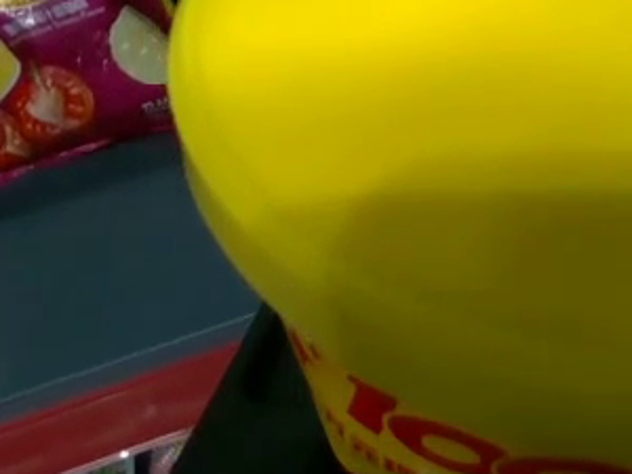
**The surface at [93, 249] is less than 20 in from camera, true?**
yep

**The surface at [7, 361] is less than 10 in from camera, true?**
nope

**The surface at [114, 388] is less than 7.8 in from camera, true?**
nope

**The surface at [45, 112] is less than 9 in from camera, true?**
nope

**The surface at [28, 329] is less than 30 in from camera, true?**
yep

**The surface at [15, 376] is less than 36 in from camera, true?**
yep

